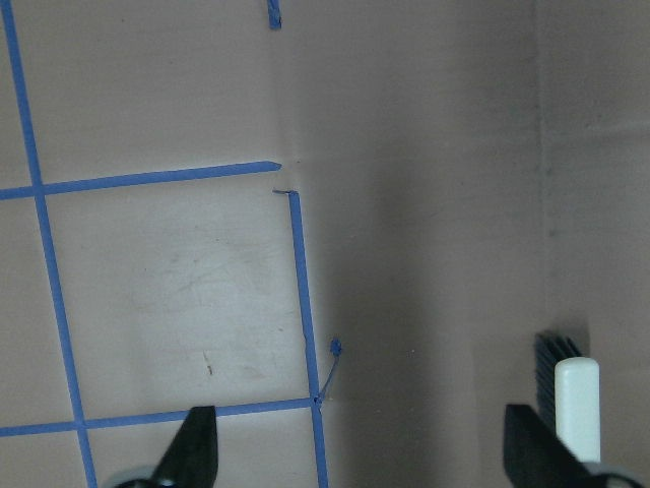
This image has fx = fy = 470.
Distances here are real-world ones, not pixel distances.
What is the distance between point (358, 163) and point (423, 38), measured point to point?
128 millimeters
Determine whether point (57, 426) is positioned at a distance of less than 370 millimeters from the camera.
No
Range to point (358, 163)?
448 millimeters
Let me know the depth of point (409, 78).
437 millimeters
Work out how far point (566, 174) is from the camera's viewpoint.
451 millimeters
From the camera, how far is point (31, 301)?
462 millimeters
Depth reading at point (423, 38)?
433 millimeters
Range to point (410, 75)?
437 millimeters
